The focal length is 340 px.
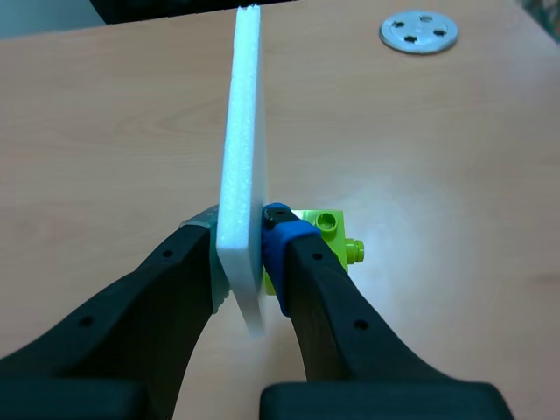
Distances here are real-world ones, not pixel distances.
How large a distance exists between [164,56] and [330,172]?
24.8 cm

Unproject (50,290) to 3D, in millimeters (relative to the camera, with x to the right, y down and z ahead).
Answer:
(-160, 56, 230)

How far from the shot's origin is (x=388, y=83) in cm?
33.2

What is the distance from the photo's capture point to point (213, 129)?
0.310 meters

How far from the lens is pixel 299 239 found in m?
0.100

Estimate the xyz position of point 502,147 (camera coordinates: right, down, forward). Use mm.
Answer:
(179, -50, 279)

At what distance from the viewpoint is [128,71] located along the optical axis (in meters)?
0.369

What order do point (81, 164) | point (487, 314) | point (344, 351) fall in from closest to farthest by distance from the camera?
1. point (344, 351)
2. point (487, 314)
3. point (81, 164)

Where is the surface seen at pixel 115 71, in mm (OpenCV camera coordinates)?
(-185, -150, 370)

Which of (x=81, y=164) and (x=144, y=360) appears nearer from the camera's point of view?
(x=144, y=360)

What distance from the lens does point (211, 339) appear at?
207 mm

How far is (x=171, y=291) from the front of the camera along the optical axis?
0.281 ft

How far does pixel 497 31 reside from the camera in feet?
1.216

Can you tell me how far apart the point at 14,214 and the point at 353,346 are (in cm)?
30.8

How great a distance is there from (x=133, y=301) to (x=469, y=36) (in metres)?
0.429

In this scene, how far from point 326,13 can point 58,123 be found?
1.064 ft

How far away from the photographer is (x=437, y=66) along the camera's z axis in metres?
0.343

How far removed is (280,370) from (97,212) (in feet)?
0.603

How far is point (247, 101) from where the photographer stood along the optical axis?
9.7cm

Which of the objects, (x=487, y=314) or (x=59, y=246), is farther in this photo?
(x=59, y=246)

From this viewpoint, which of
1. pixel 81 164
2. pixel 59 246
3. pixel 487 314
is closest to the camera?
pixel 487 314

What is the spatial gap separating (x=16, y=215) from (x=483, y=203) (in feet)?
1.180

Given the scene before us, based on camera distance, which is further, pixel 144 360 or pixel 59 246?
pixel 59 246
